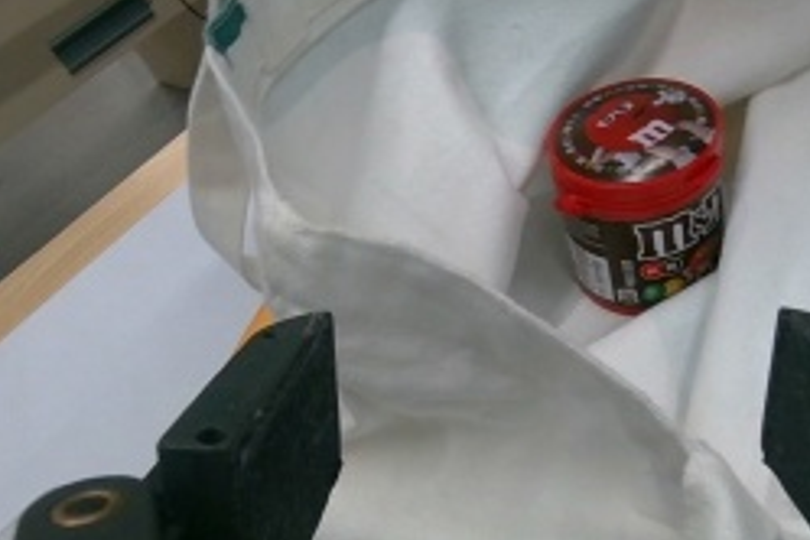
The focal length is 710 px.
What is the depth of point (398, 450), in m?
0.214
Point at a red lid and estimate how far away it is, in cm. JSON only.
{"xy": [632, 141], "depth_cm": 25.3}
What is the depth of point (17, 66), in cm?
126.3
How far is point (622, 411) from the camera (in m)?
0.166
